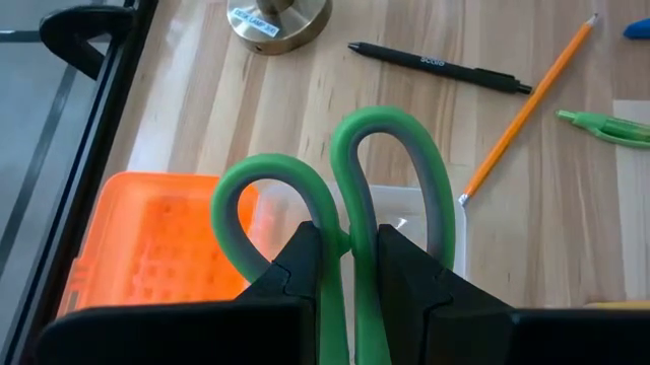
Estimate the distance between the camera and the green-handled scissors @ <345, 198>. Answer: 0.098 m
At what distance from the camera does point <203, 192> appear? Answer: 0.274 m
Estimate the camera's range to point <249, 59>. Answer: 0.308 m
